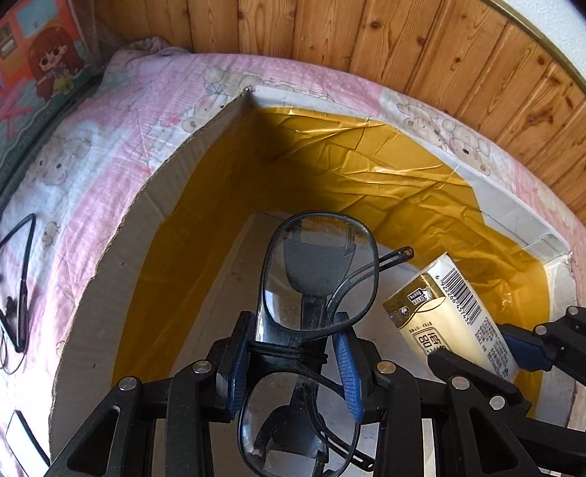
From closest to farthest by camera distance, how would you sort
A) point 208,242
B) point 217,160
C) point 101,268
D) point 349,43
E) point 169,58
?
point 101,268
point 217,160
point 208,242
point 349,43
point 169,58

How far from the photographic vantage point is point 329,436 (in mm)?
80

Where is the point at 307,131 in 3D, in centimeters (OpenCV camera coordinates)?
(0.7, -5.4, 12.1)

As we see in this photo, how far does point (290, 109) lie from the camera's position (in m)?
0.111

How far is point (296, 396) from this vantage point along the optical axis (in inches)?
3.40

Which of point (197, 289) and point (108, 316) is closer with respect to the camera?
point (108, 316)

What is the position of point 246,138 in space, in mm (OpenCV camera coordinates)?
(-24, -52, 124)

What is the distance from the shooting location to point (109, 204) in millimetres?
205

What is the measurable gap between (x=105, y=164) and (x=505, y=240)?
0.375 meters

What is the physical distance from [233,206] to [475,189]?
0.456 feet

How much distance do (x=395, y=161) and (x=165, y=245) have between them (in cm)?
11.5

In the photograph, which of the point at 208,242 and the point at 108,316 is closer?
the point at 108,316

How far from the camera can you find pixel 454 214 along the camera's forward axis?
12.7cm

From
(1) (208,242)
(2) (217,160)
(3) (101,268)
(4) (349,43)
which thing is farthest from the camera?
(4) (349,43)

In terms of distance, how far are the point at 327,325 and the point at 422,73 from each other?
0.372 m

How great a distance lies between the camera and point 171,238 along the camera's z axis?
103 mm

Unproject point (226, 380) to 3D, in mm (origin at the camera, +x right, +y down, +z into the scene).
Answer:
(-21, 44, 69)

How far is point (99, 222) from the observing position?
196 millimetres

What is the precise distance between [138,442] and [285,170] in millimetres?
151

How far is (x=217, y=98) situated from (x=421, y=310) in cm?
31.1

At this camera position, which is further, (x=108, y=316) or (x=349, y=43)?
(x=349, y=43)

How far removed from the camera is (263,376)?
0.298ft

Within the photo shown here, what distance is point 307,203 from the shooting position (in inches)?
6.94
